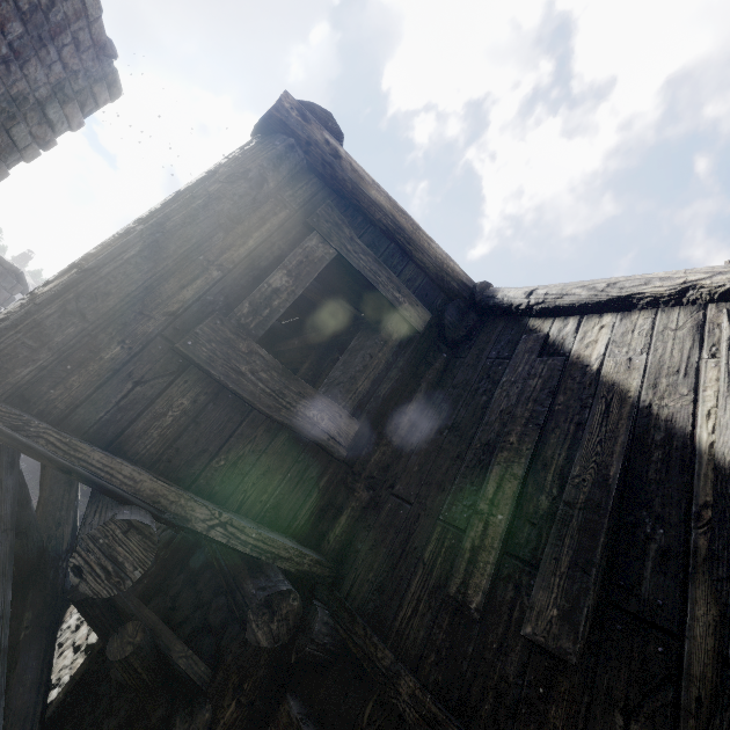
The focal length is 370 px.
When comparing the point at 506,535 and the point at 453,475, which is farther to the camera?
the point at 453,475

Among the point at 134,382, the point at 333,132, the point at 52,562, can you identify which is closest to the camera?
the point at 134,382

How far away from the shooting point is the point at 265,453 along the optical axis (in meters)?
2.45

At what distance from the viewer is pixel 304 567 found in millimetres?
2326

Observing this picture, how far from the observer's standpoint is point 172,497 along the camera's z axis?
76.0 inches

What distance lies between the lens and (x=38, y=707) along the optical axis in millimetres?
2672

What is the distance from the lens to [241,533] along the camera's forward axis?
2.11m

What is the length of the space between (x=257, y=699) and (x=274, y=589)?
73 cm

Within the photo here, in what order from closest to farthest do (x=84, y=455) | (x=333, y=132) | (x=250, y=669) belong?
(x=84, y=455)
(x=250, y=669)
(x=333, y=132)

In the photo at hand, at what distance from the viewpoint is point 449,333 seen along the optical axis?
3.51m

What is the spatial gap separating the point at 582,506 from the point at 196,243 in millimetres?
2503

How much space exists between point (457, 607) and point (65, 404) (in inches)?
85.4

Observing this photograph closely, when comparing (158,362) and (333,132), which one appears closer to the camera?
(158,362)

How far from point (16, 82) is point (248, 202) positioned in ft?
28.3

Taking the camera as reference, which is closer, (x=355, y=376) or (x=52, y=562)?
(x=355, y=376)

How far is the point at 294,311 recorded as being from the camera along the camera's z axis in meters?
5.58

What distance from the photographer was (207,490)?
2.21 m

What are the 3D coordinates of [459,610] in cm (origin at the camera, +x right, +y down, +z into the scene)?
(45, 118, 179)

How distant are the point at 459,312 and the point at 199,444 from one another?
2.57 metres

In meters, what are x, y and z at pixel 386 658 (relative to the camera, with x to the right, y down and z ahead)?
(0.10, 1.42, 1.81)

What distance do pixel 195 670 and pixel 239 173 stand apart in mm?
3262

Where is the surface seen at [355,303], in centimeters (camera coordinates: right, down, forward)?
(-9, -57, 340)

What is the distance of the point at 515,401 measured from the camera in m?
2.49
